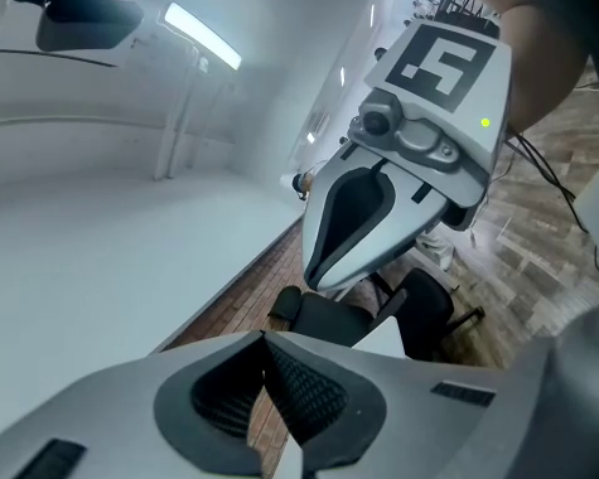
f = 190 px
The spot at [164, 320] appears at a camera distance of 630 millimetres.
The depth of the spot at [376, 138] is 118 millimetres.
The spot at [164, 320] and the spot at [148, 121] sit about 1997 millimetres from each other.
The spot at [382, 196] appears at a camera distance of 131 millimetres.
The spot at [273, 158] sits 3042 millimetres from the camera.
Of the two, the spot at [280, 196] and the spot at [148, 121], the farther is the spot at [280, 196].
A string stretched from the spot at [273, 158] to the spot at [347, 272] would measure 3268 millimetres.
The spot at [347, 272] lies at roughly 123 millimetres from the camera.
